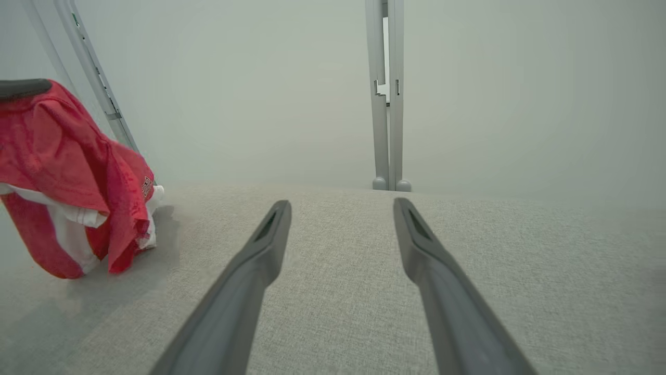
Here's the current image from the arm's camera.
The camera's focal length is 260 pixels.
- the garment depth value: 223mm
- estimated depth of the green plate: not in view
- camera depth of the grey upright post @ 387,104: 652mm
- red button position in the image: not visible
